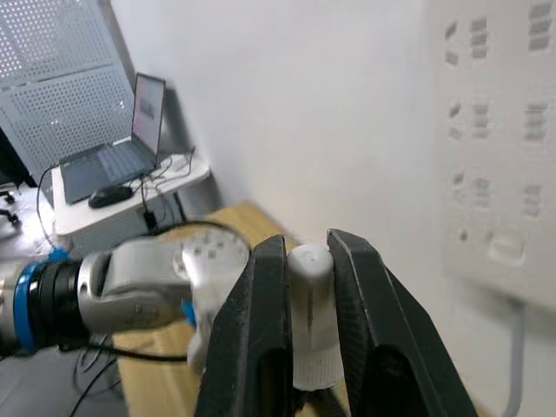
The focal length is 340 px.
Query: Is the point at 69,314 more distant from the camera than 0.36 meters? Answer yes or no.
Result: No
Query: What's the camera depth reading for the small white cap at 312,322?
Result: 0.095 meters
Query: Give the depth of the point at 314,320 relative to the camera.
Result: 0.094 meters
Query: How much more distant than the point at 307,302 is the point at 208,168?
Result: 0.907 meters
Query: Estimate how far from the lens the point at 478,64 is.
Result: 0.195 meters
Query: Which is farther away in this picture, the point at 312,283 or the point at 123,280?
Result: The point at 123,280
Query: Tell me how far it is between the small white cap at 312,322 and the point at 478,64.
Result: 0.186 meters
